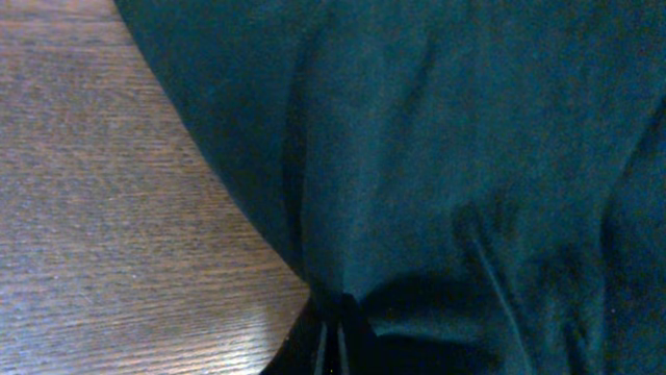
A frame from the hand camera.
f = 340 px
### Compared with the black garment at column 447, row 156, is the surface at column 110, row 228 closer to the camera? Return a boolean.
true

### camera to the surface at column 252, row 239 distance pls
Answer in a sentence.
The estimated depth of the surface at column 252, row 239 from the camera is 4.1 inches.

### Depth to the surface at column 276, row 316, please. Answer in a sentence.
Seen from the camera, the surface at column 276, row 316 lies at a depth of 4.2 inches.

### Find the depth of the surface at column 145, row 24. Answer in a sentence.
The camera sees the surface at column 145, row 24 at a depth of 3.8 inches.

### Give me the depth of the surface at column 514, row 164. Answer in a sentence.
Relative to the camera, the surface at column 514, row 164 sits at a depth of 5.3 inches.

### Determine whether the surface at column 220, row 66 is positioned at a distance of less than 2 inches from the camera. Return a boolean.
false

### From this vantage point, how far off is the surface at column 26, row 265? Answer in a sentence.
The surface at column 26, row 265 sits 3.5 inches from the camera.

